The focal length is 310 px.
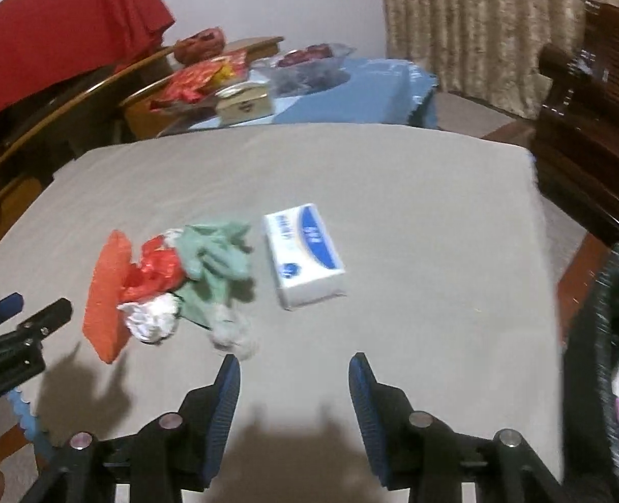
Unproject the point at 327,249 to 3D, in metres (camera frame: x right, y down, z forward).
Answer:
(0.016, -0.002, 0.279)

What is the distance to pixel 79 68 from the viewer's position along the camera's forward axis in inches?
34.92

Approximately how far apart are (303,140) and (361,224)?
239mm

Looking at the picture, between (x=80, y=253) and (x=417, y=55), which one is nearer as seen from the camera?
(x=80, y=253)

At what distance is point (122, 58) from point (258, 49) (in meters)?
0.622

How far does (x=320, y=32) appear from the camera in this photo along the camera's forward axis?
178.8cm

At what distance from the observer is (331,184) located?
40.0 cm

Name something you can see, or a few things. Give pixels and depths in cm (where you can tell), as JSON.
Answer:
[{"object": "white-and-blue tissue pack", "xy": [304, 252], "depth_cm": 28.1}, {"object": "green glove", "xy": [212, 254], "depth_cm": 27.7}, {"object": "grey wad", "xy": [236, 334], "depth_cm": 24.6}, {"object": "black liner", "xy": [599, 341]}]

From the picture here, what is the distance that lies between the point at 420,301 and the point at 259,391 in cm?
15.6

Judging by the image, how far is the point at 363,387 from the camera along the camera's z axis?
0.089 meters

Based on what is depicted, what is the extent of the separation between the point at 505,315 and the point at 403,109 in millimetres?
634

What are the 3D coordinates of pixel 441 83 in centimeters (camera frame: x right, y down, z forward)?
(99.1, -128.1, 195.7)

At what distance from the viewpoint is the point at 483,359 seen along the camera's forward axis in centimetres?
21.1

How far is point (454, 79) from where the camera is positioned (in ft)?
6.029

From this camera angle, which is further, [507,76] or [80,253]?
[507,76]

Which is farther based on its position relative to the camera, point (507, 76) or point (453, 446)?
point (507, 76)

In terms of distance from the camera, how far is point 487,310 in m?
0.240

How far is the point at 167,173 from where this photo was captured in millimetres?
534
